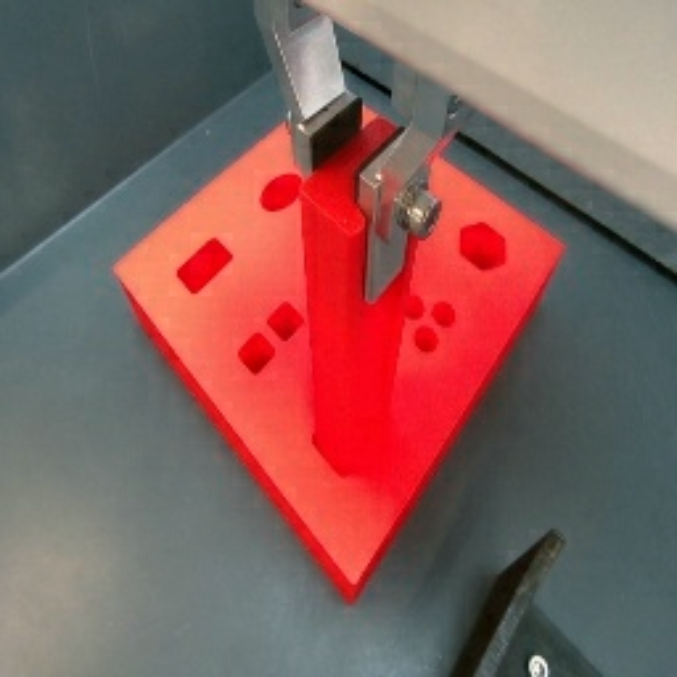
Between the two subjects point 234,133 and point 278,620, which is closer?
point 278,620

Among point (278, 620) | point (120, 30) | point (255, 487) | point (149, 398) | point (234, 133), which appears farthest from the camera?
point (234, 133)

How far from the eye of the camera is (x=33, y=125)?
1.109 ft

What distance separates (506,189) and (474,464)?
0.697ft

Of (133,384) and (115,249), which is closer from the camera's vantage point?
(133,384)

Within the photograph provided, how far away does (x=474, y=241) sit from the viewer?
30.7cm

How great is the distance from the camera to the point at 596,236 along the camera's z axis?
35.6 centimetres

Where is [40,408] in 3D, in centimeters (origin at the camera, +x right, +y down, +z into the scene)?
(-21.1, 3.8, 29.7)

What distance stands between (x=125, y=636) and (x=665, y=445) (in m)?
0.353

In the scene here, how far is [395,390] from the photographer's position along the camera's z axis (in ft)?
0.794

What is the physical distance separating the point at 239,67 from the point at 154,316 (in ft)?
0.924

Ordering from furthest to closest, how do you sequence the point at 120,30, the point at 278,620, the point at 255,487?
the point at 120,30 > the point at 255,487 > the point at 278,620

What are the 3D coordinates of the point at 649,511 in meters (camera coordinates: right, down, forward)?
(0.200, 0.082, 0.257)

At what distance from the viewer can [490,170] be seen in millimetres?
395

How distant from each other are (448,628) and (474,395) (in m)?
0.101

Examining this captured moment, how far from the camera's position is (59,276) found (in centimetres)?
35.1

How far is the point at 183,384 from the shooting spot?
11.93 inches

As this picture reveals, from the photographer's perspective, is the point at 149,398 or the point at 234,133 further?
the point at 234,133

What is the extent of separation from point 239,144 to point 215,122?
0.041 metres

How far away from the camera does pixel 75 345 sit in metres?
0.320

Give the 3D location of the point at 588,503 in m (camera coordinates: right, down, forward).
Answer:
(0.164, 0.079, 0.260)

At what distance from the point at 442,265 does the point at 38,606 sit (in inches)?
11.69

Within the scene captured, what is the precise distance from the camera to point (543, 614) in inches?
8.98
